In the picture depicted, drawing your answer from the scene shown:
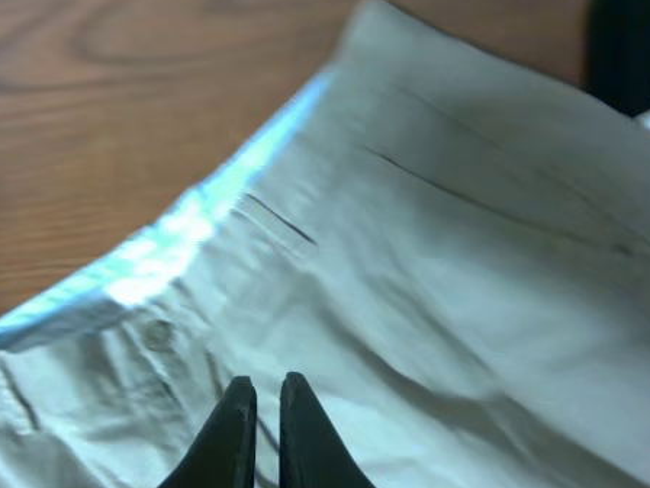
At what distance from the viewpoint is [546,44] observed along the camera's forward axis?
25.9 centimetres

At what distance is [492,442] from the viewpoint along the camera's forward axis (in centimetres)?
22.6

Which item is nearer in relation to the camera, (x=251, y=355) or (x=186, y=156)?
(x=251, y=355)

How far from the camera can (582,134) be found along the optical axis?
249 mm

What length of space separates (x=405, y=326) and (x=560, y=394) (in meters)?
0.07

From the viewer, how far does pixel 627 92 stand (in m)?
0.25

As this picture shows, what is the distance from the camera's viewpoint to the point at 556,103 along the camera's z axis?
0.25 m

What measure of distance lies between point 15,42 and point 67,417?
269mm

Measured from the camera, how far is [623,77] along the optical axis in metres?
0.25

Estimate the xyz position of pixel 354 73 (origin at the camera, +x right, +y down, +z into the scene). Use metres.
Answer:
(0.016, -0.098, 0.273)

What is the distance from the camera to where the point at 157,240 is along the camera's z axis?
276 millimetres

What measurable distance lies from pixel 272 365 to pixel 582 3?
0.25 m

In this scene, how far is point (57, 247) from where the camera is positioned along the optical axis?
0.939 ft

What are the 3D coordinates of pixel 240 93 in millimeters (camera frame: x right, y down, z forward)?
(-52, -92, 283)

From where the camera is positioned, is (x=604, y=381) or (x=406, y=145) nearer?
(x=604, y=381)

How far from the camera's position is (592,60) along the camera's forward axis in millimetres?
254

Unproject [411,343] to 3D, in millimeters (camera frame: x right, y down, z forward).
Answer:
(41, 49, 239)

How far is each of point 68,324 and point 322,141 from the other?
191mm

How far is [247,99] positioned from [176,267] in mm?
110

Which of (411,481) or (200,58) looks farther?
(200,58)

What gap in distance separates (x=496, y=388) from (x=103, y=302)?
22.2cm
